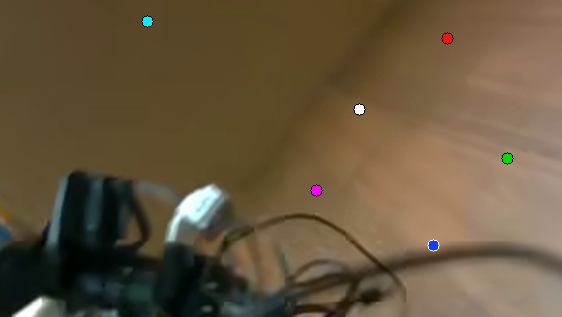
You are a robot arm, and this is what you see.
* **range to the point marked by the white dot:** 938 mm
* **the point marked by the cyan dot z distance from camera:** 962 mm
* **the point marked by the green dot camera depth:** 650 mm
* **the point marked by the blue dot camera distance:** 653 mm
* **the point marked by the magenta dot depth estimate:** 897 mm
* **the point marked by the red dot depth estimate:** 862 mm
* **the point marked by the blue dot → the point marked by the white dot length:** 328 mm
